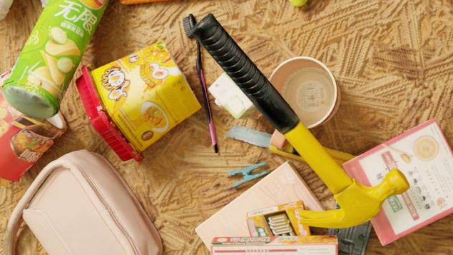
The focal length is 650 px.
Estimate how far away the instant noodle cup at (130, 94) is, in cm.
83.8
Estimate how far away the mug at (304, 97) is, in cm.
80.4
